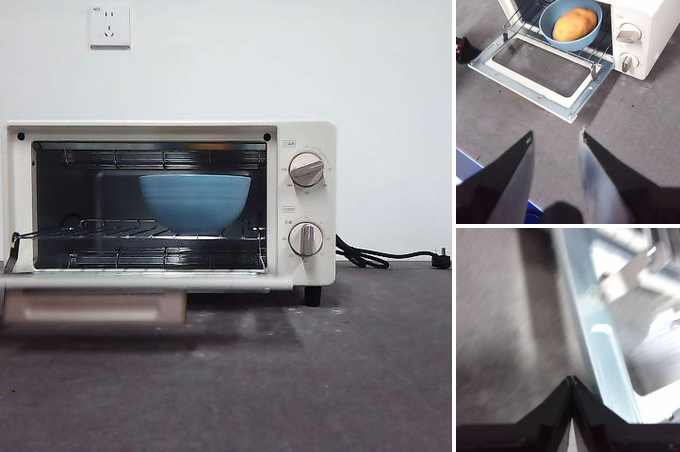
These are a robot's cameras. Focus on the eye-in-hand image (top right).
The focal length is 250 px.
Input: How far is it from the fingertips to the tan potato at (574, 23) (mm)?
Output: 361 millimetres
